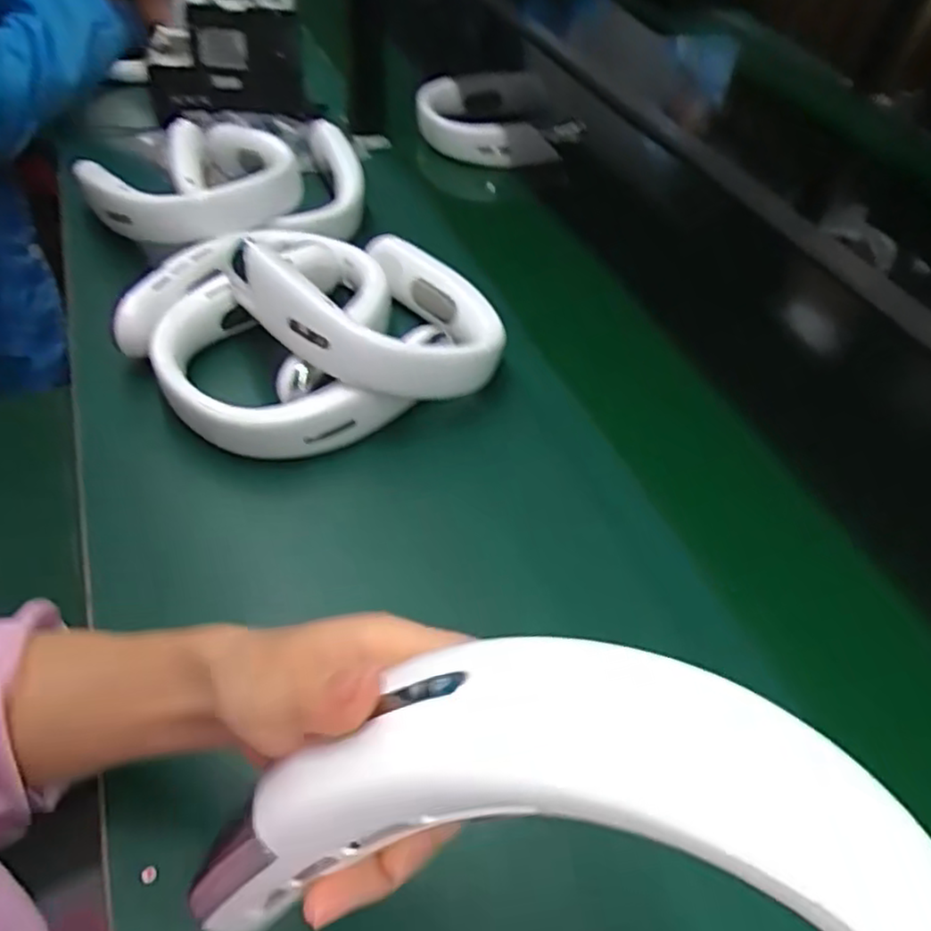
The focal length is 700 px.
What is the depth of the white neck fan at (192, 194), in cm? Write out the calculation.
Edge pixels: (89, 207), (294, 154)
True span ≈ 20.7 cm
Span in the image = √((294 − 89)² + (207 − 154)²) = 212 px
Distance = focal length × true span ÷ span in the image = 700 × 20.7 ÷ 212 = 68.3 cm
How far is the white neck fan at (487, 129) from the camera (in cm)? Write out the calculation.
Edge pixels: (415, 106), (549, 106)
True span ≈ 18.1 cm
Span in the image = 549 − 415 = 134 px
Distance = focal length × true span ÷ span in the image = 700 × 18.1 ÷ 134 = 94.6 cm
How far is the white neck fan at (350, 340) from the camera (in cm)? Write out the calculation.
Edge pixels: (243, 240), (494, 374)
True span ≈ 23.3 cm
Span in the image = √((494 − 243)² + (374 − 240)²) = 285 px
Distance = focal length × true span ÷ span in the image = 700 × 23.3 ÷ 285 = 57.2 cm
